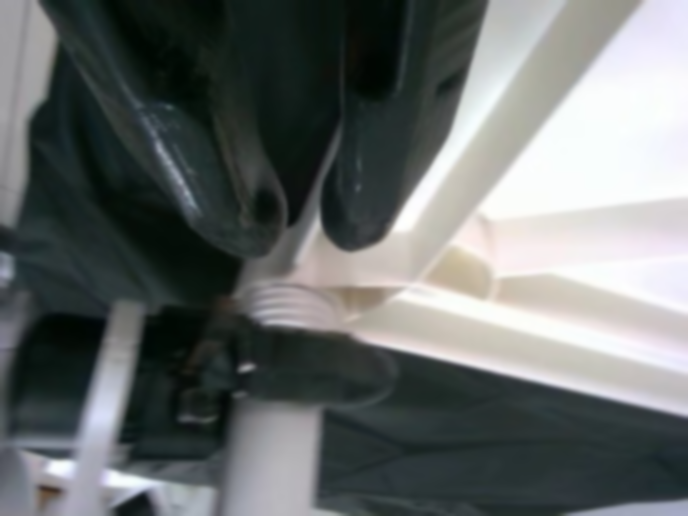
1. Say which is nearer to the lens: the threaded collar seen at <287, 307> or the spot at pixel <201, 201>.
spot at pixel <201, 201>
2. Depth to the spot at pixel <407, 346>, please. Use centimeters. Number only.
20.4
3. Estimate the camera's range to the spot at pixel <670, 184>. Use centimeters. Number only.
18.5
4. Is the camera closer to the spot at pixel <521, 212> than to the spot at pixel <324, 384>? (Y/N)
N
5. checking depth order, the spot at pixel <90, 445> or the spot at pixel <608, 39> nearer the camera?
spot at pixel <608, 39>
